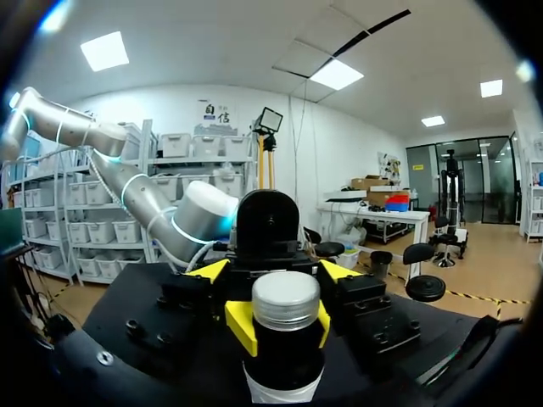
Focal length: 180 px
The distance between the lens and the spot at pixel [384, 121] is 3.13 meters.
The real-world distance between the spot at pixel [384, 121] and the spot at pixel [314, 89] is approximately 2.03 meters.
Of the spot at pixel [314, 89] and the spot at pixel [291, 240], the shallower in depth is the spot at pixel [291, 240].
